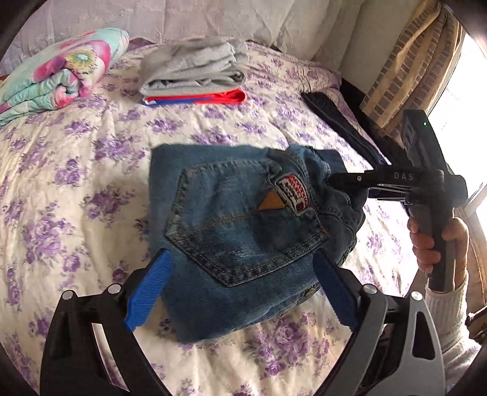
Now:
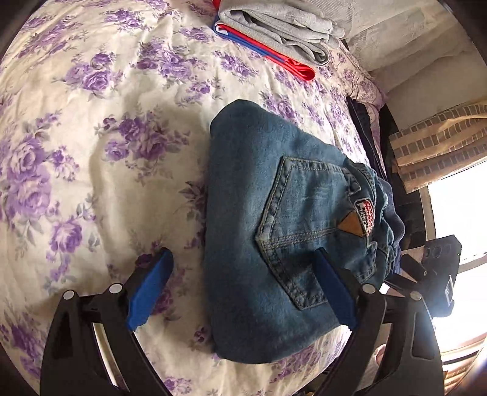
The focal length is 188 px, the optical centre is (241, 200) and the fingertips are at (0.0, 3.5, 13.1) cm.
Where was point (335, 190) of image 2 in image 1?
[247, 179]
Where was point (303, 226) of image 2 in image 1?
[210, 215]
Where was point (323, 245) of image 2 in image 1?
[241, 228]
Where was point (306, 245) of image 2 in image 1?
[215, 230]
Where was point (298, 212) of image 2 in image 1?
[204, 207]
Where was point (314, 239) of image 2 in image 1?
[224, 223]
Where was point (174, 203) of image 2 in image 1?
[130, 234]
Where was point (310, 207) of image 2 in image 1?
[217, 199]
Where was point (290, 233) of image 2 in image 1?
[196, 224]
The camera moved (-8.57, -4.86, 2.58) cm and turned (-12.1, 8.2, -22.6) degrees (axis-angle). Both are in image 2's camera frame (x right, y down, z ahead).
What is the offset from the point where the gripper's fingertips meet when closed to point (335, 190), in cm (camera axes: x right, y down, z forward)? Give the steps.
In image 1: (247, 179)
Lens distortion: too large to triangulate
Estimated depth ≈ 14.2 cm
Right of the camera ≈ 7.7 cm
Down from the camera ≈ -0.8 cm
From the fingertips = (right, down, depth) - fingertips = (7.7, -0.8, 14.2) - (0.0, 3.5, 13.1) = (7.7, -4.3, 1.1) cm
Would the fingertips close on that exact spot? no
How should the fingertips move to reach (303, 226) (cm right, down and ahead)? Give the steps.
In image 1: (210, 215)
Lens distortion: small
Without the rotation = (210, 215) rotated by (12.1, -8.2, 22.6) degrees = (186, 157)
Shift in x = 186 - 303 = -117 px
Pixels from centre = 186 - 241 = -55 px
Depth = (focal length × move right - pixels from centre × move ahead) / shift = (188 × (-8.57) - (-55) × 2.58) / (-117) = (-1611.16 - (-141.9)) / (-117) = -1469.26 / (-117) = 12.6 cm
Right of the camera ≈ 4.3 cm
Down from the camera ≈ 1.8 cm
From the fingertips = (right, down, depth) - fingertips = (4.3, 1.8, 12.6) - (0.0, 3.5, 13.1) = (4.3, -1.7, -0.5) cm
Would the fingertips close on that exact spot? maybe
